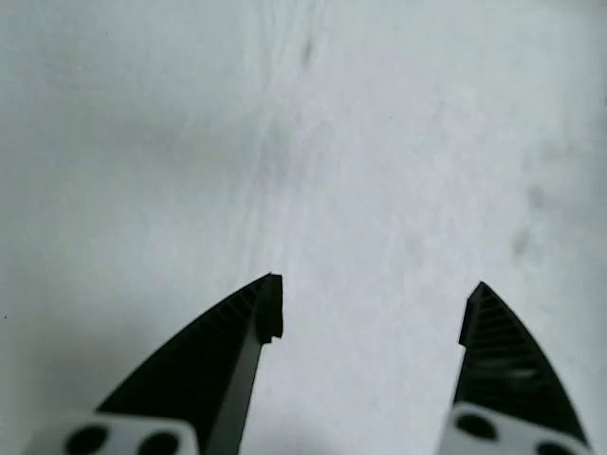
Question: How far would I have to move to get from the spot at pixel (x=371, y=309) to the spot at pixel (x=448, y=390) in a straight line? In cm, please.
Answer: Around 5.4 cm.

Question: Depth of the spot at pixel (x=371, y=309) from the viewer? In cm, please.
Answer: It's about 20.6 cm away.

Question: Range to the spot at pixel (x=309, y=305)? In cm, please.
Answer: Roughly 20.9 cm from the viewpoint.

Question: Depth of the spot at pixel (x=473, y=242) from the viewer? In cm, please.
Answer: About 20.0 cm from the camera.

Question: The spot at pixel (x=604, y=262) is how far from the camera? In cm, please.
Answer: Close to 19.7 cm.

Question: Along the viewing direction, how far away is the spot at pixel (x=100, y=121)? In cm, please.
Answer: 20.7 cm or so.

